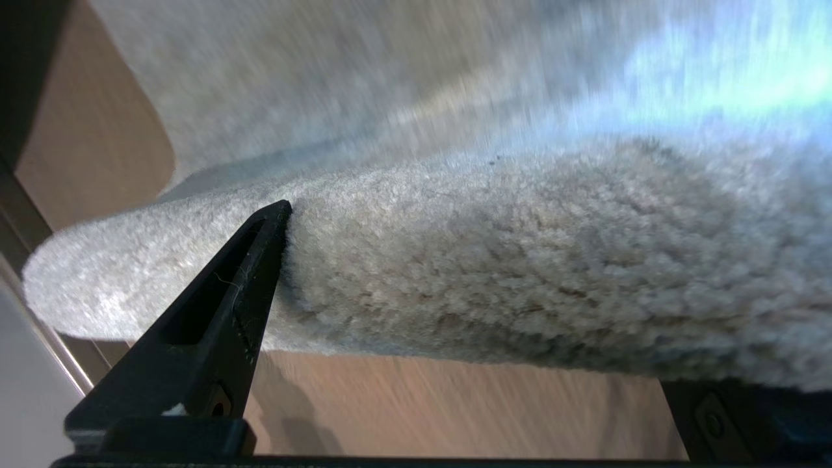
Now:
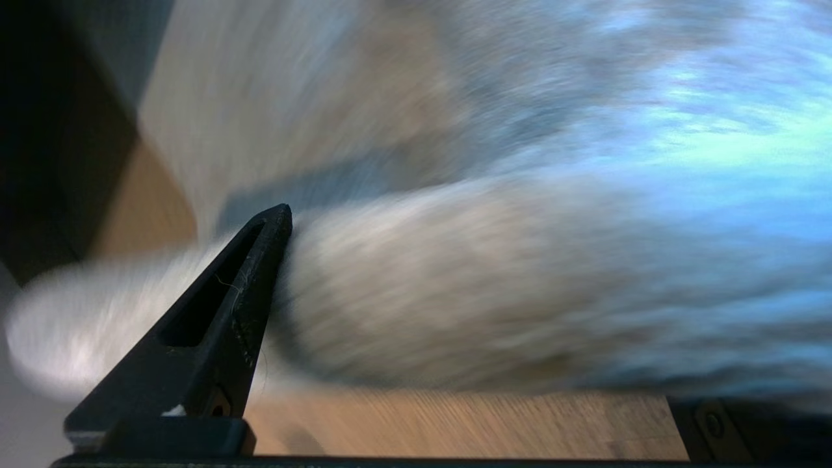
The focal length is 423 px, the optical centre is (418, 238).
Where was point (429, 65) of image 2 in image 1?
out of view
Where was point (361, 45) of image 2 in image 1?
out of view
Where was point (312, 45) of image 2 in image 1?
out of view
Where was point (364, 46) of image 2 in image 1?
out of view
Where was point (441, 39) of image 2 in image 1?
out of view
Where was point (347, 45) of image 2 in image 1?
out of view
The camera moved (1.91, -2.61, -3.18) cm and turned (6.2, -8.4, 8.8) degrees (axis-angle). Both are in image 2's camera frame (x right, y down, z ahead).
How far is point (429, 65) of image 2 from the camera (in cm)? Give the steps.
Match in image 1: out of view, so can't triangulate
Estimated depth ≈ 17.5 cm
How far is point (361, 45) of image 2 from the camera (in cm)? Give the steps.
Match in image 1: out of view, so can't triangulate
Estimated depth ≈ 19.0 cm
